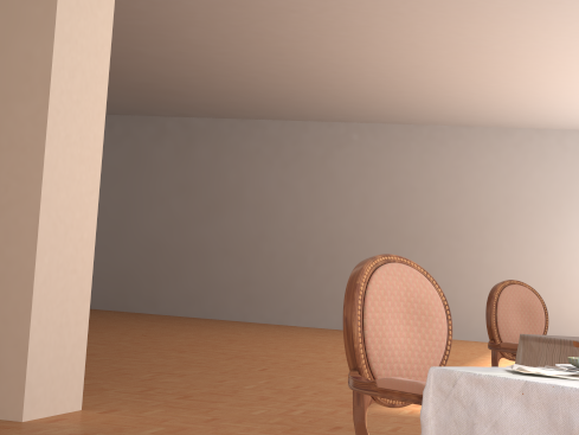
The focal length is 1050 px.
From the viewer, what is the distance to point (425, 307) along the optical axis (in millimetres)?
2869

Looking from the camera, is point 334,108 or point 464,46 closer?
point 464,46

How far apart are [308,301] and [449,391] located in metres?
18.2

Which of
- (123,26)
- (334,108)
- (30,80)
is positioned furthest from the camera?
(334,108)

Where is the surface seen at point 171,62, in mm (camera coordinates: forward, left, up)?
(15905, 1775, 2327)

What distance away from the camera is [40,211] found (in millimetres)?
5614

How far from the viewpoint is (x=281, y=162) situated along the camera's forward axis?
2067 cm

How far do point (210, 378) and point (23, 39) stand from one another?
12.3 feet

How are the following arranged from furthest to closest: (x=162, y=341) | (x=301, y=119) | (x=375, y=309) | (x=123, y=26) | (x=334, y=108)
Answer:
(x=301, y=119), (x=334, y=108), (x=123, y=26), (x=162, y=341), (x=375, y=309)

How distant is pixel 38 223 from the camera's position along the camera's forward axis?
5.60m

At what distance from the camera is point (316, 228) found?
20.4 metres

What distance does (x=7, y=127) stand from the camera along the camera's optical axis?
570 centimetres

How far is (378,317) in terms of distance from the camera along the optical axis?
2.74 m

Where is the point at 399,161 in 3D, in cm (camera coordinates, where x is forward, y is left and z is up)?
(2000, -210, 106)

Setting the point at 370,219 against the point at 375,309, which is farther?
the point at 370,219

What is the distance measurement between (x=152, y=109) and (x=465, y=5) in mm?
10237

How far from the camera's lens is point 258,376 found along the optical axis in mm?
9126

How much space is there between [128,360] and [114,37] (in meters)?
6.15

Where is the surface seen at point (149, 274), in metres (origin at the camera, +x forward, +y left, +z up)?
(21.27, 2.82, -1.15)

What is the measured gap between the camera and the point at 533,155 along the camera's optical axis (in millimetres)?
19292

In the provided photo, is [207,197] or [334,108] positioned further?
[207,197]

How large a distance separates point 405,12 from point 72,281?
7.08 meters

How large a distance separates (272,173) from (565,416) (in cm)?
1883
